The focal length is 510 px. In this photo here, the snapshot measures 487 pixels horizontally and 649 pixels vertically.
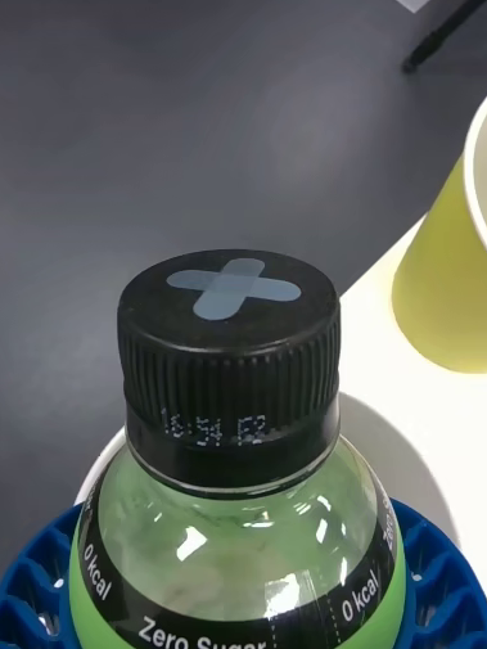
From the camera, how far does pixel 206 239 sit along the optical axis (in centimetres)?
136.2

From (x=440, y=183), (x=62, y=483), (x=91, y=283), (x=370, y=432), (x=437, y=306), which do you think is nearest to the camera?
(x=370, y=432)

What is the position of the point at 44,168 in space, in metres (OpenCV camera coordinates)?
(-0.551, -0.430, 1.399)

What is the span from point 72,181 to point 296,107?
0.673 meters

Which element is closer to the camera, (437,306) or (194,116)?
(437,306)

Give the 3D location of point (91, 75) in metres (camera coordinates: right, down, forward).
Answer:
(-0.444, -0.730, 1.483)

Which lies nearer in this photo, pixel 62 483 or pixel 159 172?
pixel 62 483

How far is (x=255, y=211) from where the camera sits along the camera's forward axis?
1389 millimetres

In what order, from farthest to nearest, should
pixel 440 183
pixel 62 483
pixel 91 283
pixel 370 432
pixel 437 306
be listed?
pixel 440 183 → pixel 91 283 → pixel 62 483 → pixel 437 306 → pixel 370 432

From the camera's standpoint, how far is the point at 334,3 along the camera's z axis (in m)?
1.582

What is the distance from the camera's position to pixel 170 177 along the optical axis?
4.607 ft

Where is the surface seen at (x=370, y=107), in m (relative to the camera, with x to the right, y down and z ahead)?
(0.373, -0.637, 1.488)

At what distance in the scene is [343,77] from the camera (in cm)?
151.1

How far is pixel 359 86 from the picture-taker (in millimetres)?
1505

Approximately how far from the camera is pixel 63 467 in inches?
46.98

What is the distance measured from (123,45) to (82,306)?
0.817 m

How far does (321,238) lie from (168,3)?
0.894m

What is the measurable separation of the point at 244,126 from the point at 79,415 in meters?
0.917

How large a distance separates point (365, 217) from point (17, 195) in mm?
953

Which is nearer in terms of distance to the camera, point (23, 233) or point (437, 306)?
point (437, 306)

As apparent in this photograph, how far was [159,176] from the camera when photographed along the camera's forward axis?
1.404 metres

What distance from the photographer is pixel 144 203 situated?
1382 millimetres

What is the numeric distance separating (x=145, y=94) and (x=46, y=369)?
32.90 inches
